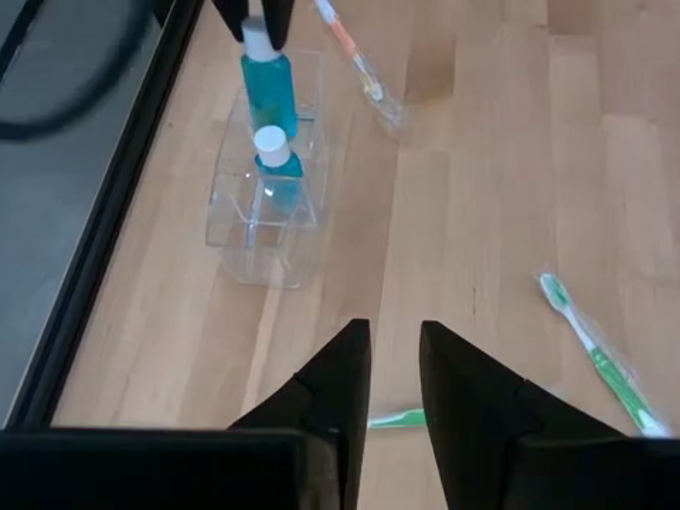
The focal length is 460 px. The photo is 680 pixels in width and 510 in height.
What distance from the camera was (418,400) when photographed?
13.27 inches

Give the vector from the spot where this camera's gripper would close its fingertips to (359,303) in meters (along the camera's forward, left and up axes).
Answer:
(0.262, -0.003, -0.019)

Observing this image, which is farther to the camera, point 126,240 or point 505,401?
point 126,240

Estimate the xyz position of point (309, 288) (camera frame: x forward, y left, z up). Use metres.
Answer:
(0.380, 0.025, -0.028)

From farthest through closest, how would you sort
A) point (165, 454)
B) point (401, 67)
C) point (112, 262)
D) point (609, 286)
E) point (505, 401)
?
point (401, 67), point (112, 262), point (609, 286), point (505, 401), point (165, 454)

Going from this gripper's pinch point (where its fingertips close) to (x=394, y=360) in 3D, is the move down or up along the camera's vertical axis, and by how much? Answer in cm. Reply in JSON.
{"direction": "down", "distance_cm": 6.1}

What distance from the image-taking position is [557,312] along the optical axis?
35.4cm

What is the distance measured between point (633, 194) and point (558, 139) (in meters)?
0.081

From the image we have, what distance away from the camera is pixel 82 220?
145.1cm

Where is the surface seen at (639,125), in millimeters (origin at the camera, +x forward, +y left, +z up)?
(418, -279, 121)

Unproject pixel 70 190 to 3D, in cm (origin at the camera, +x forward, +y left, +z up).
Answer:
(150.2, 87.6, 20.9)

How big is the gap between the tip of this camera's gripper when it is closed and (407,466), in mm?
249

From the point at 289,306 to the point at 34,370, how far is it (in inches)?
7.93

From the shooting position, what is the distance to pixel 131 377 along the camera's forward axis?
361 millimetres

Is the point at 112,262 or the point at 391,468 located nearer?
the point at 391,468

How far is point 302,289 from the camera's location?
14.95 inches

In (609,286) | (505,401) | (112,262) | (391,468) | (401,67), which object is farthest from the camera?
(401,67)

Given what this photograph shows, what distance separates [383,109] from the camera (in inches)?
17.66

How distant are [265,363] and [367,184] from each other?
17.9cm

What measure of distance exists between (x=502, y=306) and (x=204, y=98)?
1.155 feet

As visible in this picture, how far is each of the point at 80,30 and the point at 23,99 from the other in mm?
366

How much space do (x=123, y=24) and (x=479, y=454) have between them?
215.9 cm

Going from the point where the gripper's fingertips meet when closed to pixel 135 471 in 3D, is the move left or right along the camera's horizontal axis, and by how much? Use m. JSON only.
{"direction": "left", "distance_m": 0.029}

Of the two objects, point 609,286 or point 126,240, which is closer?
point 609,286

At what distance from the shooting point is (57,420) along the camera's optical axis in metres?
0.352

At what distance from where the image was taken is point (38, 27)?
6.037 ft

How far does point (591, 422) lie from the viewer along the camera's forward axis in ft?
0.196
